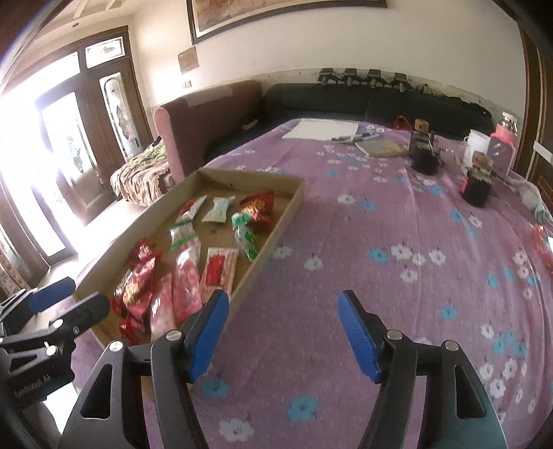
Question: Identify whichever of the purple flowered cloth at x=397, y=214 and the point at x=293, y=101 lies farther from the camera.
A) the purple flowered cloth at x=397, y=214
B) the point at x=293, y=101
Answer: B) the point at x=293, y=101

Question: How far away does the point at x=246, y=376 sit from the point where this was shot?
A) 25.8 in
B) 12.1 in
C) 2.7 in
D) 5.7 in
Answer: D) 5.7 in

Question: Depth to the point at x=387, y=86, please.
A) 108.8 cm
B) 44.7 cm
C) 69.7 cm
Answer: A) 108.8 cm

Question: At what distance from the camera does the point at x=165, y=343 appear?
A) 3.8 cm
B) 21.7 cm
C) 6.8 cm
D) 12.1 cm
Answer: C) 6.8 cm

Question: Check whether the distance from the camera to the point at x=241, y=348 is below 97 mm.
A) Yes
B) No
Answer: B) No

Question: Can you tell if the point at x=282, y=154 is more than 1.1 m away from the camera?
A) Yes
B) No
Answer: B) No

